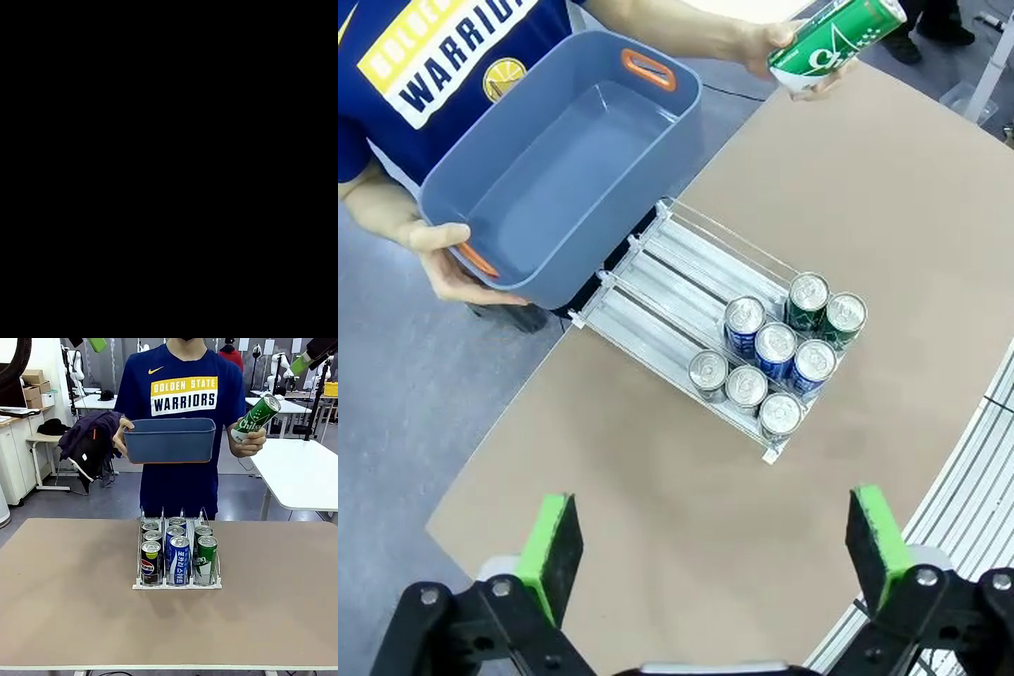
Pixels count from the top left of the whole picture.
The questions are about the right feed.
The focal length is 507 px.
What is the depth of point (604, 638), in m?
0.655
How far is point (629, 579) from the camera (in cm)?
68.0
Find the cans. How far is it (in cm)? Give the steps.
Position in the image: (776, 360)
Edge pixels: (755, 351), (795, 351)
Size in the image = 795 - 755 = 40 px
Physical size ≈ 4.8 cm
Distance = focal length × physical size / size in the image = 507 × 4.8 / 40 = 60.8 cm
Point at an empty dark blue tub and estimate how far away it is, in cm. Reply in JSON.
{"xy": [551, 156], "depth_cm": 57.8}
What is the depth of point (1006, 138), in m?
1.792
